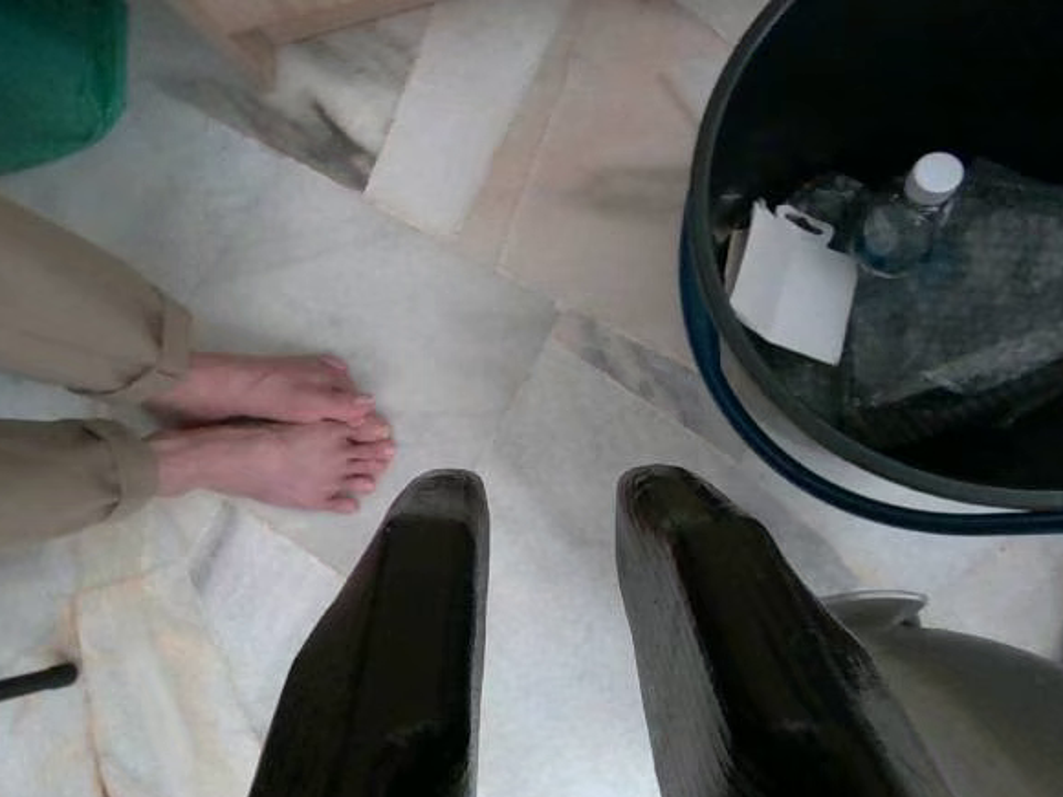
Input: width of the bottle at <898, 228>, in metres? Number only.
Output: 0.052
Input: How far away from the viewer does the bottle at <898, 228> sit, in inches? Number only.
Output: 21.6
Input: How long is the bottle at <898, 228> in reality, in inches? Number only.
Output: 4.0
